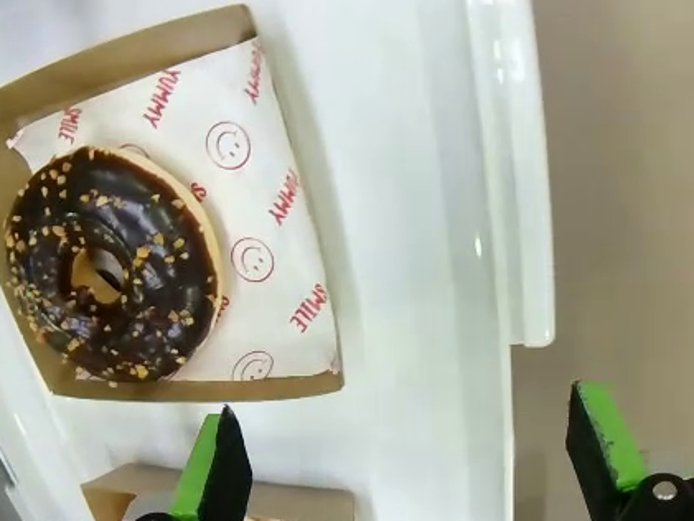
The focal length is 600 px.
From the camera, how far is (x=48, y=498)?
0.32 m

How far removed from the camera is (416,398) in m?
0.23

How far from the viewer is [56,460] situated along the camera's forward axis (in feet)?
1.00

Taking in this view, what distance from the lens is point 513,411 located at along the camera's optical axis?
0.23 meters

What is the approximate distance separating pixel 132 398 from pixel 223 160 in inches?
4.12

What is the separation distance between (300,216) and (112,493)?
17.9cm

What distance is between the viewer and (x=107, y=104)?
0.693ft

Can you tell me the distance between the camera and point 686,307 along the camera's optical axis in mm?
203

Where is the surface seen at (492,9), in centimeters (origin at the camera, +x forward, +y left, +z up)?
(16.0, -4.2, 7.3)

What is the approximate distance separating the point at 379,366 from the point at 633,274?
0.10m

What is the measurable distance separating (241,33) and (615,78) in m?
0.13

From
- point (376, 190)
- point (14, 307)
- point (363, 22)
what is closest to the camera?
point (363, 22)

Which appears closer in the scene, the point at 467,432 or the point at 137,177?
the point at 137,177

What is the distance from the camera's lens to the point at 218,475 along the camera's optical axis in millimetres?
122

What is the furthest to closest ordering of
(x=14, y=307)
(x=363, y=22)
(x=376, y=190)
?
(x=14, y=307) > (x=376, y=190) > (x=363, y=22)

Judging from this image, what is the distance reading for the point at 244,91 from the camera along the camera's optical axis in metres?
0.20

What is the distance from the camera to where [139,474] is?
27.8cm

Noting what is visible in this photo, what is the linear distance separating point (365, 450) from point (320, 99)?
14.8cm

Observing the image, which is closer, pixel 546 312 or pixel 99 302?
pixel 546 312

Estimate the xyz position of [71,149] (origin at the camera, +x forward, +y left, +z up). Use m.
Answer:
(0.225, 0.113, 0.045)

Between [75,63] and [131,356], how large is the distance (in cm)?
11.0

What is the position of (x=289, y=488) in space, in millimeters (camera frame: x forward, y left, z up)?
(265, 27, -107)

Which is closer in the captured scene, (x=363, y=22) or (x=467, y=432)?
(x=363, y=22)
